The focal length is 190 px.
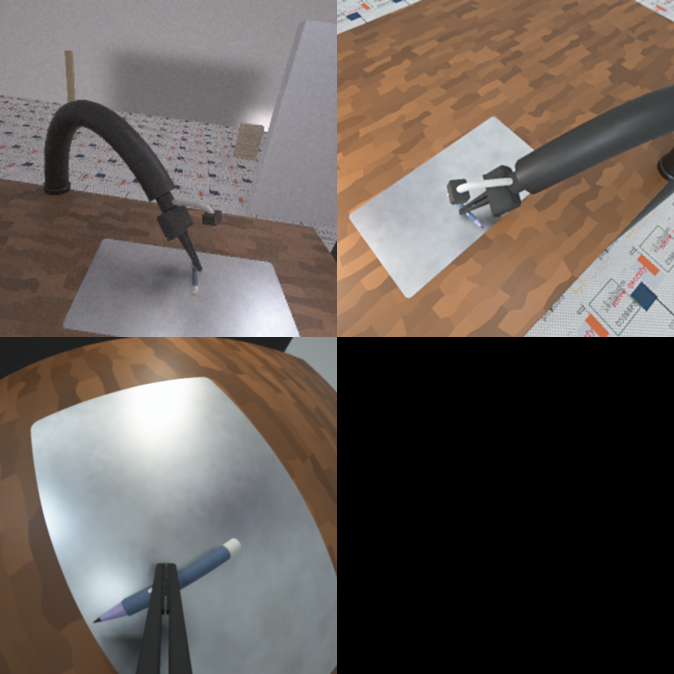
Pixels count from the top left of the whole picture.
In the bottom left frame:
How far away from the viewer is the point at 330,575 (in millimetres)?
155

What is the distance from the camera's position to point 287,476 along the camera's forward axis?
0.617ft

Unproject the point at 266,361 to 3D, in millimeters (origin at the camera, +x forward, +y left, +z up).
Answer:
(317, -240, 350)

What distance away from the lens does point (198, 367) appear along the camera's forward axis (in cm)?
24.1

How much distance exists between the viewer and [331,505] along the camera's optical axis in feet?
0.623

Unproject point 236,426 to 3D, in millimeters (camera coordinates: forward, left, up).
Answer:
(200, -81, 94)

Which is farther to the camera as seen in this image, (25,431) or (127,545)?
(25,431)

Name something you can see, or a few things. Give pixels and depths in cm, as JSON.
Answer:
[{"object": "marker", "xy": [184, 580], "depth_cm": 12.3}]

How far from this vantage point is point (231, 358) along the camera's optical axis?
27.8 cm

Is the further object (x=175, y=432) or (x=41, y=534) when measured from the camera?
(x=175, y=432)

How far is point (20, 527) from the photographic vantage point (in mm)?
127

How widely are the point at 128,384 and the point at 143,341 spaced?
16.8cm

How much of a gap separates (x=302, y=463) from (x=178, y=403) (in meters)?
0.182

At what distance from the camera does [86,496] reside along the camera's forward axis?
0.145m

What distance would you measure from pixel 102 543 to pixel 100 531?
1.0 centimetres

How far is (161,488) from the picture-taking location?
0.158m

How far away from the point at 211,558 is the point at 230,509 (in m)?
0.052

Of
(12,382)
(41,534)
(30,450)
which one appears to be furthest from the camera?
(12,382)
